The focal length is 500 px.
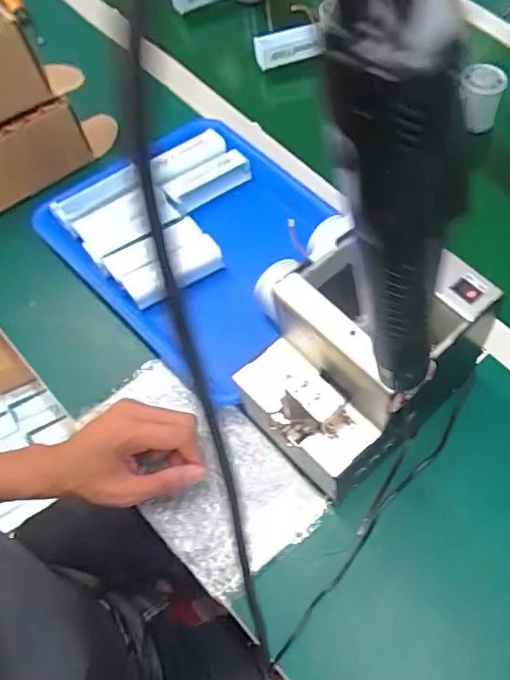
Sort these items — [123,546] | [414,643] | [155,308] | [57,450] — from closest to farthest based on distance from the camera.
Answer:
[414,643] → [57,450] → [155,308] → [123,546]

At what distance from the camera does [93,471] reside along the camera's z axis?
0.429 metres

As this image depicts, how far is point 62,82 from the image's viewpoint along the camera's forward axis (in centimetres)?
69.6

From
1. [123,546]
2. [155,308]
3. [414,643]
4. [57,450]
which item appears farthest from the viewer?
[123,546]

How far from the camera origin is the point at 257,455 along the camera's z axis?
18.09 inches

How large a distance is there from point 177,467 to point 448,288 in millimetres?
265

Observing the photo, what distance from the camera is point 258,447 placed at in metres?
0.464

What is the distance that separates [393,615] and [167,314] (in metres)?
0.371

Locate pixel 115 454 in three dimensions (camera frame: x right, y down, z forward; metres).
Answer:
(-0.102, 0.102, 0.424)

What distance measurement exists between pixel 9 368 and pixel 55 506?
36.7cm

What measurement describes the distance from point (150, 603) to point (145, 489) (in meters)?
0.265

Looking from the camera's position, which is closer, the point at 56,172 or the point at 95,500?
the point at 95,500

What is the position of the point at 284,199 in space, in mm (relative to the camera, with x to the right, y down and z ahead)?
(49, -151, 630)

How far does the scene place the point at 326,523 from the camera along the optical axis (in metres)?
0.414

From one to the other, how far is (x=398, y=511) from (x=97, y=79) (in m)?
0.692

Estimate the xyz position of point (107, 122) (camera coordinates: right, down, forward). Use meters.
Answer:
(-0.164, -0.254, 0.748)

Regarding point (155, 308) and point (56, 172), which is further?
point (56, 172)

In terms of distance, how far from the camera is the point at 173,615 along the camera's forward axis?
1.960 ft

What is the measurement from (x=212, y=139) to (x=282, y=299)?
350mm

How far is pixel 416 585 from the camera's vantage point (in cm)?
39.3

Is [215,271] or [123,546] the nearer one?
[215,271]

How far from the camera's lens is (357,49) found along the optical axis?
125 millimetres

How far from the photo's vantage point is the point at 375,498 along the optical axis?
41.9 centimetres
